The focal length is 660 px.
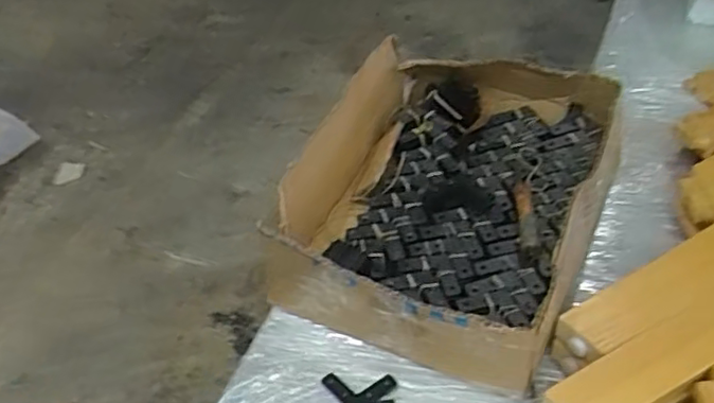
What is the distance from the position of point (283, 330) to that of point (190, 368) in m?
0.925

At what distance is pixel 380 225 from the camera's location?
643mm

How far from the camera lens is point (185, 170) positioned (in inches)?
76.98

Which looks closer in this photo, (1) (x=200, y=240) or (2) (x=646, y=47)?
(2) (x=646, y=47)

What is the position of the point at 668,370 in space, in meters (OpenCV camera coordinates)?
(0.238, 0.129, 0.498)

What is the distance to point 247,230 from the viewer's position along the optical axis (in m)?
1.772

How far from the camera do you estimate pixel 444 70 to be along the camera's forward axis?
0.756 metres

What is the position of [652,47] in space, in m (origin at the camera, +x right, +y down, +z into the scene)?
(0.459, -0.240, 1.018)

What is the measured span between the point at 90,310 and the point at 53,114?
861 millimetres

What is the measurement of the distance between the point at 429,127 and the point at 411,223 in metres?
0.139

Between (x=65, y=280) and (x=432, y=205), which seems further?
(x=65, y=280)

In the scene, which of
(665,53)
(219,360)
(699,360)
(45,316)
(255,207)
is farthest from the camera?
(255,207)

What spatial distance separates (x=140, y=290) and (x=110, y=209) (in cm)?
35.9

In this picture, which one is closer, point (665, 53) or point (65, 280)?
point (665, 53)

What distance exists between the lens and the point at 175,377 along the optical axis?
1466 mm

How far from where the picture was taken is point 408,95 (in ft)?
2.596

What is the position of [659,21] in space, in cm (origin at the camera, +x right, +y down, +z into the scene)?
(46.2, -27.5, 100.1)

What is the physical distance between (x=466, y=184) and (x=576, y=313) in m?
0.179

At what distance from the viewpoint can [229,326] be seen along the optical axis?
1.540 m

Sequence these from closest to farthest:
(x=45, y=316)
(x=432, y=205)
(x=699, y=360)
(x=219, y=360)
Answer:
(x=699, y=360)
(x=432, y=205)
(x=219, y=360)
(x=45, y=316)

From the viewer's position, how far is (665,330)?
1.703 feet

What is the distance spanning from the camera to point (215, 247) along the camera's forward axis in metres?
1.757

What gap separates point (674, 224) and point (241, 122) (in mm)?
1606
